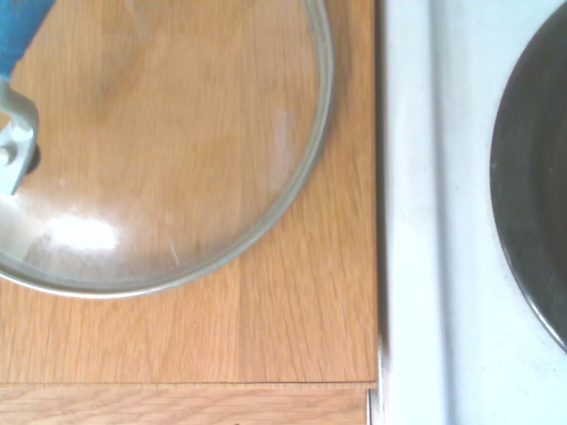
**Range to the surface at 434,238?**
~209 mm

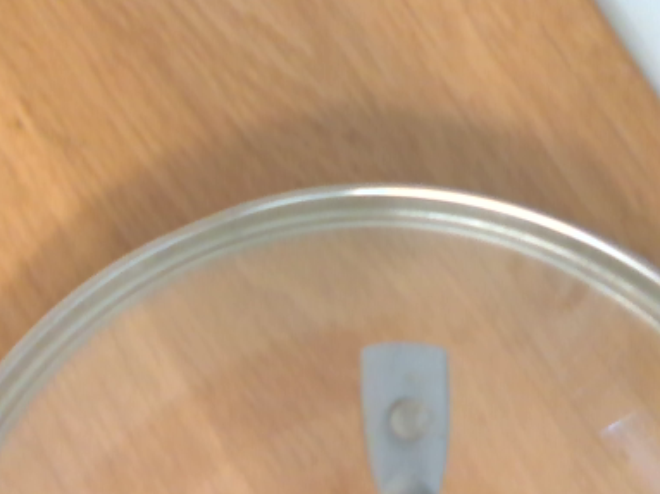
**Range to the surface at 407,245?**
~194 mm

